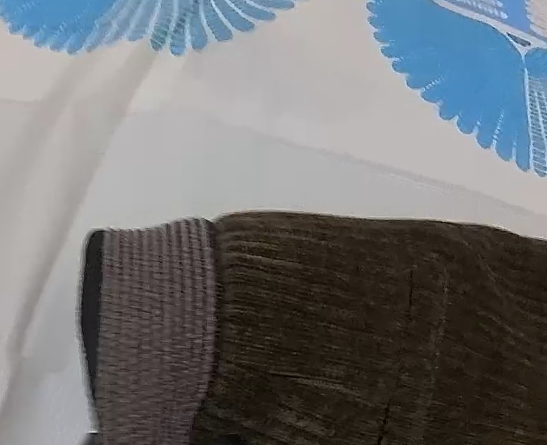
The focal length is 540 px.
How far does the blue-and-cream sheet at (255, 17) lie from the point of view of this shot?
358 mm or so.
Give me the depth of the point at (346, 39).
The camera is 356 mm from the point at (346, 39).
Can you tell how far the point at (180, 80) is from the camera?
The depth is 316 mm.
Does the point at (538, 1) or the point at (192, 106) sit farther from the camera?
That's the point at (538, 1).
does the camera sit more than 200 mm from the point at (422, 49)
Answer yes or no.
yes
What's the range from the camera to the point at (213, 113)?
304 mm.
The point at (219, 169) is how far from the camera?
Its depth is about 283 mm.
